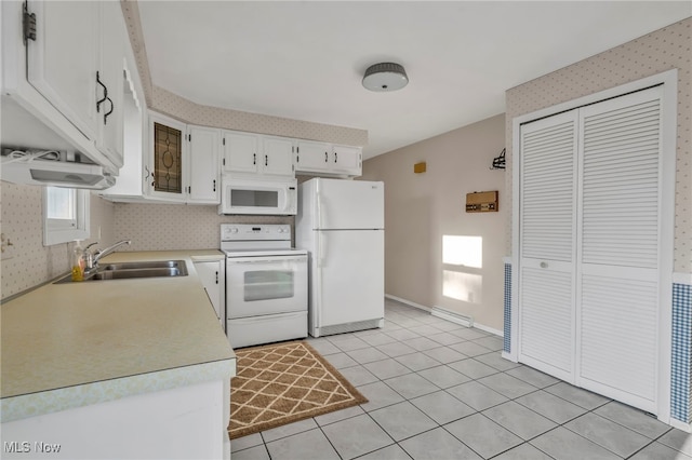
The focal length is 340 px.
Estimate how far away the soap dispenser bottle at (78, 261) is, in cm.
197.5
